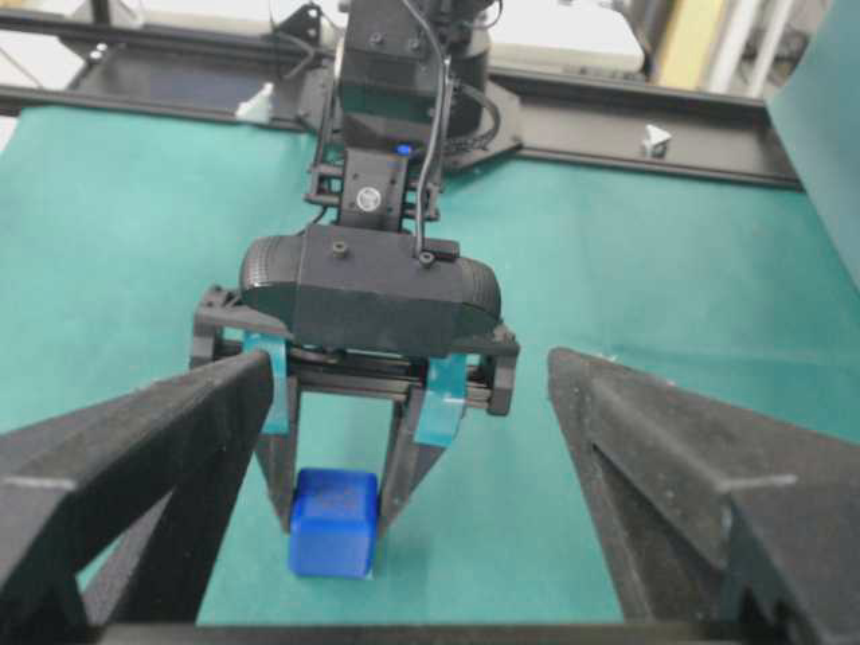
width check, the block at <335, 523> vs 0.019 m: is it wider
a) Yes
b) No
a
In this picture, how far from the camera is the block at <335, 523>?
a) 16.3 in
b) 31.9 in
a
